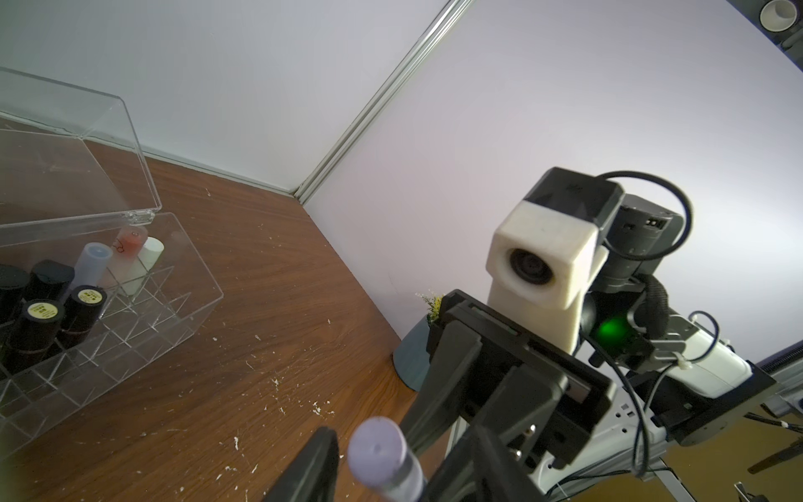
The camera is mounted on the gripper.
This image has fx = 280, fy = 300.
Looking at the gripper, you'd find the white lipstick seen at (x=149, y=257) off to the left in this shot.
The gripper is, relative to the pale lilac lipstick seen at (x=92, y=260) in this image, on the right.
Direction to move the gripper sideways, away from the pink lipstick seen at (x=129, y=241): right.
